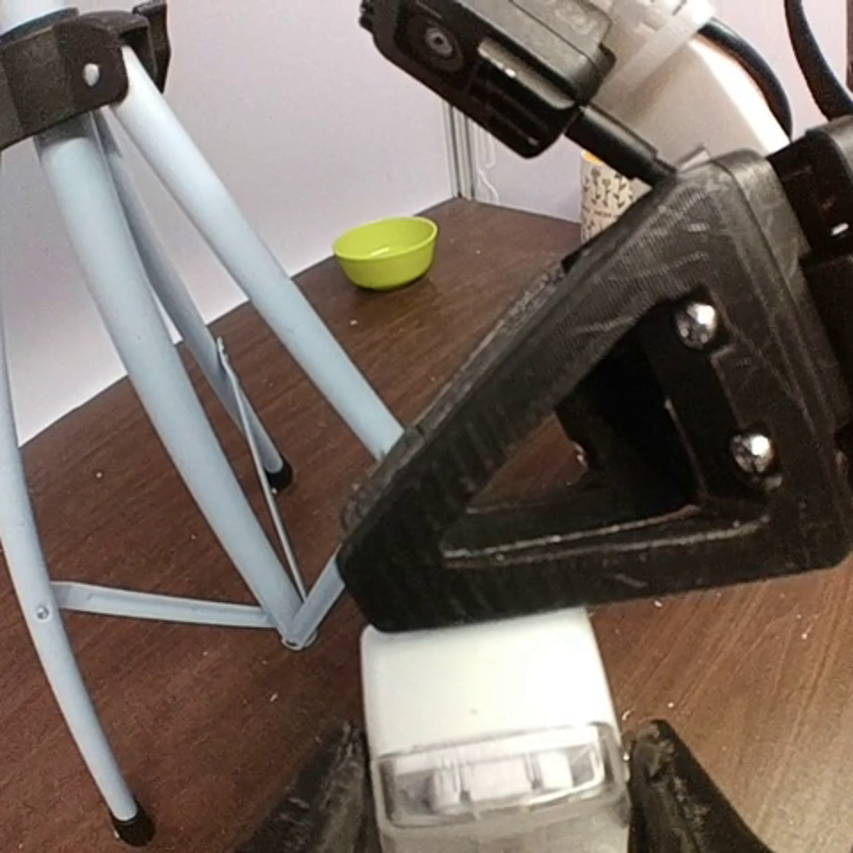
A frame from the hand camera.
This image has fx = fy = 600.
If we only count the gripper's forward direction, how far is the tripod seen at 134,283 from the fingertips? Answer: Something like 98mm.
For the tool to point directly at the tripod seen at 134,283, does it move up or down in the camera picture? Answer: Nudge it up.
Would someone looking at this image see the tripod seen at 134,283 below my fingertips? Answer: No.
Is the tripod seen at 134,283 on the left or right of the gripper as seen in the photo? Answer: I'm going with left.
